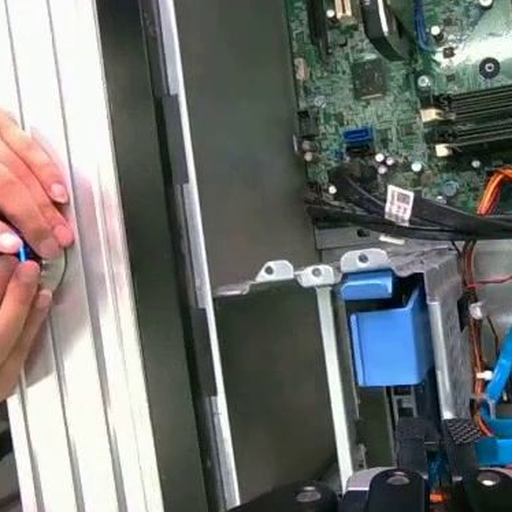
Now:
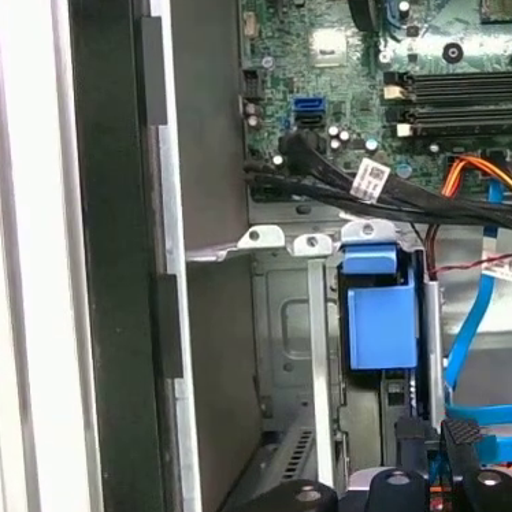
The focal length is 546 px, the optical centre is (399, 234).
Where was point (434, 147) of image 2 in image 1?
[476, 162]
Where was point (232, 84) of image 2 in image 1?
[289, 125]
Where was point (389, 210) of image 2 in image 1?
[423, 230]
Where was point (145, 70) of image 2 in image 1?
[168, 139]
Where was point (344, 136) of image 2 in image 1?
[389, 161]
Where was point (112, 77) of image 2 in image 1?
[143, 149]
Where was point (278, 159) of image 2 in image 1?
[333, 189]
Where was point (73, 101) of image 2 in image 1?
[117, 172]
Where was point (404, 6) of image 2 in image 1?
[436, 30]
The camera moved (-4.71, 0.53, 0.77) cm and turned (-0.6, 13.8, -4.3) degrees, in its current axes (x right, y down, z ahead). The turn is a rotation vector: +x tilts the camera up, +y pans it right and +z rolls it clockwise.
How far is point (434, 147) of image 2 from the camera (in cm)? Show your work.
Same point in image 1: (476, 162)
Lens distortion: small
Corrected for the turn = (476, 162) rotated by (0.6, -13.8, 4.3) degrees = (349, 158)
Shift in x = 349 - 434 = -85 px
Pixels from centre = 349 - 399 = -50 px
Depth = (focal length * move right - pixels from centre * move ahead) / shift = (546 * (-4.71) - (-50) * 0.77) / (-85) = (-2571.66 - (-38.5)) / (-85) = -2533.16 / (-85) = 29.8 cm
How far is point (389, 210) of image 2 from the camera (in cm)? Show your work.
Same point in image 1: (423, 230)
Lens distortion: small
Corrected for the turn = (423, 230) rotated by (0.6, -13.8, 4.3) degrees = (291, 221)
Shift in x = 291 - 389 = -98 px
Pixels from centre = 291 - 399 = -108 px
Depth = (focal length * move right - pixels from centre * move ahead) / shift = (546 * (-4.71) - (-108) * 0.77) / (-98) = (-2571.66 - (-83.16)) / (-98) = -2488.5 / (-98) = 25.4 cm
